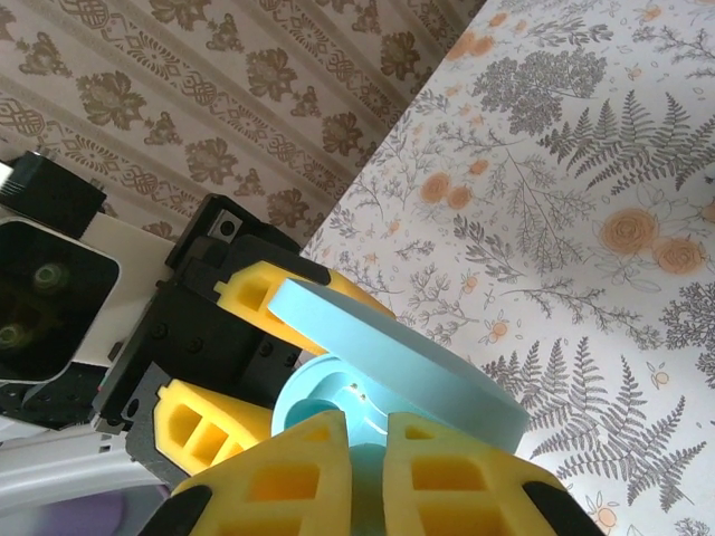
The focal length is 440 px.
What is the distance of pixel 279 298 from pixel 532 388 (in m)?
0.316

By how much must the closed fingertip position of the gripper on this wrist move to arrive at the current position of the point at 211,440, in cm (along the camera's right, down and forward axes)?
(-4.5, 1.5, 3.4)

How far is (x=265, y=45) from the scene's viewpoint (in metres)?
0.555

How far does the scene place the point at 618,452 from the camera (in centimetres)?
29.5

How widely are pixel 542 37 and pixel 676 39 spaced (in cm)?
14.3

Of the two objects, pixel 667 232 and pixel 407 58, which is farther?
pixel 407 58

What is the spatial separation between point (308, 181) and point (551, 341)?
17.54 inches

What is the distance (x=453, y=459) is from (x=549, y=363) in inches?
12.29

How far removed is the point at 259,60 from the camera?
56.2 centimetres

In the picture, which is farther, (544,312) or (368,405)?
(544,312)

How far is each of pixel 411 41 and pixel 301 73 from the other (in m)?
0.178

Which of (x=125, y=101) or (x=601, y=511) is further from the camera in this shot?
(x=125, y=101)

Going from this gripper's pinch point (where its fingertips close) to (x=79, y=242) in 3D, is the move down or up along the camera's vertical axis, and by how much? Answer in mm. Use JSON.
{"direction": "up", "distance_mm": 43}

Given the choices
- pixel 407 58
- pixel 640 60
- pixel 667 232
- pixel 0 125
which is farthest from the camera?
pixel 407 58

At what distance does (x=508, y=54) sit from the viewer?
0.514 m

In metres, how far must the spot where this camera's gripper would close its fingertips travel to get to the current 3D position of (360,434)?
0.017

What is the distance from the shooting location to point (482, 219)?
448 millimetres

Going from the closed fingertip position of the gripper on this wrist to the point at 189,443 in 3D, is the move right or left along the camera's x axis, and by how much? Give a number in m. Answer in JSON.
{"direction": "left", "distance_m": 0.051}

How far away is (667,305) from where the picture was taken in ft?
1.012

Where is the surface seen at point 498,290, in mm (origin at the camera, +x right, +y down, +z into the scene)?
(128, 21, 403)

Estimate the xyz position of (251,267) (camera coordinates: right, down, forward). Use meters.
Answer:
(-0.035, 0.000, 0.141)

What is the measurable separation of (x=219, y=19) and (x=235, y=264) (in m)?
0.496

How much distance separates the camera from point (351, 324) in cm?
7.9

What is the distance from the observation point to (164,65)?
0.517 meters

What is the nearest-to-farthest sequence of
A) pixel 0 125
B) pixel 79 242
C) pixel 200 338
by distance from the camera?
pixel 79 242, pixel 200 338, pixel 0 125

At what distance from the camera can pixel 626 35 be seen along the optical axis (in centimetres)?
41.6

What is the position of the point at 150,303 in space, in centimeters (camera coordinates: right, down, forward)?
(-7.7, 1.3, 16.0)
